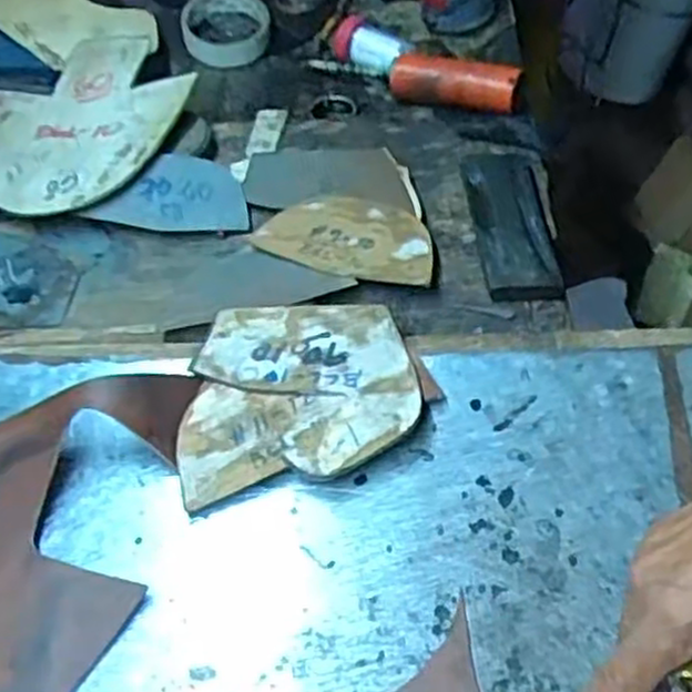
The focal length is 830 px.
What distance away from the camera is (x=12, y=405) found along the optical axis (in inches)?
20.92

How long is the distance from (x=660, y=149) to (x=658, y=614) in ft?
5.166

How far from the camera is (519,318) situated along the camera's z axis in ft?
1.874

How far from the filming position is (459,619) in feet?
1.377

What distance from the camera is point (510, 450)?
1.558ft

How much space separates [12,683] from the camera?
418 mm

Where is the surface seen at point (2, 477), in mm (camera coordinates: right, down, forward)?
(-198, 76, 483)

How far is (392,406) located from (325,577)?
0.104m

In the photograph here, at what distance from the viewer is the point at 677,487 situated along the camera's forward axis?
44.7 centimetres

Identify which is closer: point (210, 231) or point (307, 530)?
point (307, 530)

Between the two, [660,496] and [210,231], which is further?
[210,231]

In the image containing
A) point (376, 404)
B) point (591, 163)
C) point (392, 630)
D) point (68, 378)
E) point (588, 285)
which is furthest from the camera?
point (591, 163)

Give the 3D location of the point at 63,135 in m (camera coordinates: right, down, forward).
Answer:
(-0.234, -0.174, 0.699)

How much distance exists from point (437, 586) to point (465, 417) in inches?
4.13

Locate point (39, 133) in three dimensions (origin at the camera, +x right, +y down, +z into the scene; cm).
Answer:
(-25.5, -17.6, 70.1)

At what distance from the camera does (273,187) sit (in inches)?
25.91

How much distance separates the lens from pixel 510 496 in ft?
1.506

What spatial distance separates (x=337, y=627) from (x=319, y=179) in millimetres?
365

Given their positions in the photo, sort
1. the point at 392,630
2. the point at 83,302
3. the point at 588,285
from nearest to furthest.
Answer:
1. the point at 392,630
2. the point at 83,302
3. the point at 588,285

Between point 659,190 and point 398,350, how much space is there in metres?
1.323

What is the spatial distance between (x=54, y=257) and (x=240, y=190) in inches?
5.93

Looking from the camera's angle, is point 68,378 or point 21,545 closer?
point 21,545

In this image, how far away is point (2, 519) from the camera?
18.56 inches
